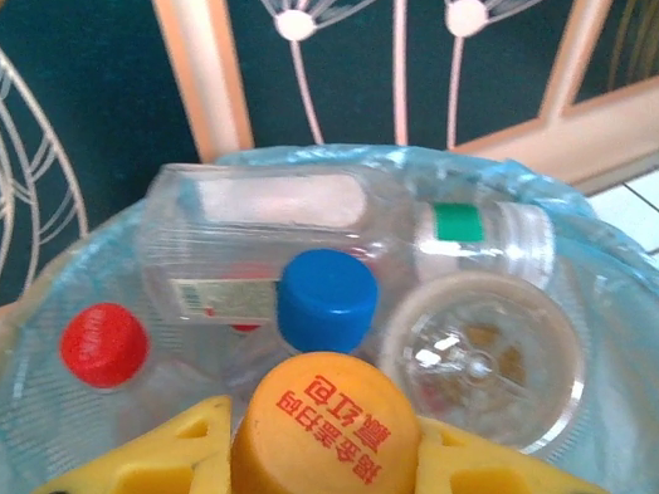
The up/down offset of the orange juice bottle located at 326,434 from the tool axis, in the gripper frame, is 1.6 centimeters up.
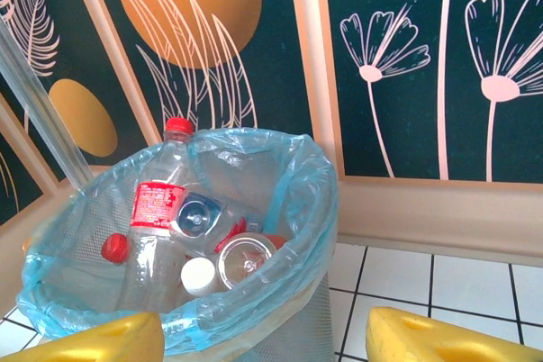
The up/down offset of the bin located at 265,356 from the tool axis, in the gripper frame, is 15.7 centimeters down.
